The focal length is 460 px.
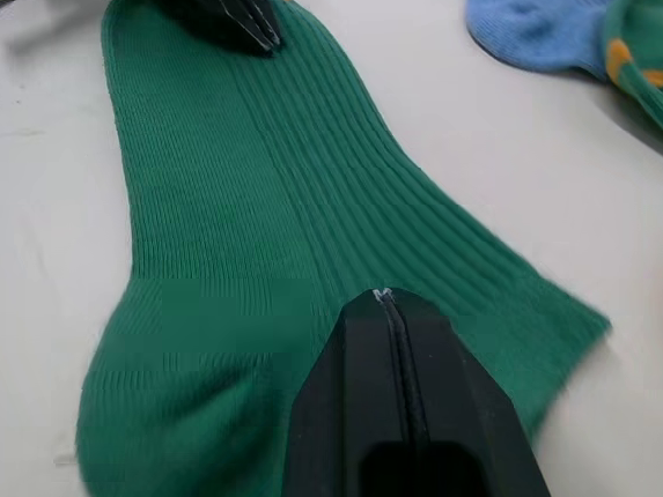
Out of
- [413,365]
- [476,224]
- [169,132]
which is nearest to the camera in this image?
[413,365]

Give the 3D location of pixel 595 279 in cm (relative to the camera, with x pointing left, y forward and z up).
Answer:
(-6.3, 10.5, -0.7)

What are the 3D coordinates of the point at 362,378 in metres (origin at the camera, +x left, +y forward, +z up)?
(-0.004, 0.063, -0.018)

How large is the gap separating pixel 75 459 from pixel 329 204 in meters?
0.078

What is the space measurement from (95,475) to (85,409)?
1.3 cm

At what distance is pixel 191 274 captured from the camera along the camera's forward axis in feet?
0.349

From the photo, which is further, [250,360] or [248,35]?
[248,35]

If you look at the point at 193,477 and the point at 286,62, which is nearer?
the point at 193,477

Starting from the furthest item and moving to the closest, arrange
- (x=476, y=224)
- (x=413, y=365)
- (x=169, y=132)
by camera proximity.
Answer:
1. (x=169, y=132)
2. (x=476, y=224)
3. (x=413, y=365)

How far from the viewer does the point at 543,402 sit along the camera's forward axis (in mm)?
88

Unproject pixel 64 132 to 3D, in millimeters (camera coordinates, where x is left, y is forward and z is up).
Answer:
(79, 136, 35)

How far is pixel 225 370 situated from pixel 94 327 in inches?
1.39

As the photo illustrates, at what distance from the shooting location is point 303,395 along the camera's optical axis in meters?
0.066

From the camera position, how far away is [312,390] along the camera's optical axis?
0.066 meters

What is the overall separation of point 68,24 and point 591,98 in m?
0.189

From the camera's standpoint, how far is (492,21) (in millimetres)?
165

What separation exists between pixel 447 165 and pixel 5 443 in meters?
0.119

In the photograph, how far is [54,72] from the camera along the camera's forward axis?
15.4 centimetres

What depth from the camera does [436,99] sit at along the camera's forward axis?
0.481 ft

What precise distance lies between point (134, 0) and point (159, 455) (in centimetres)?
16.9

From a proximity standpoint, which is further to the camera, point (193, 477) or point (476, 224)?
point (476, 224)

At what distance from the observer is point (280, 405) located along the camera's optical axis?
0.267 feet

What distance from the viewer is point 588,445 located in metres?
0.084
